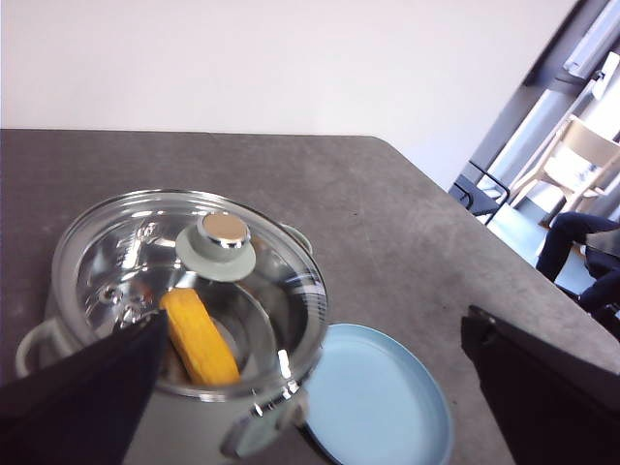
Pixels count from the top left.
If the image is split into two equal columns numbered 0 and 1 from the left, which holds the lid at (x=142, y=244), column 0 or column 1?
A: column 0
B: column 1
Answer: A
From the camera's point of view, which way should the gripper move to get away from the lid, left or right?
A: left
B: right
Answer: B
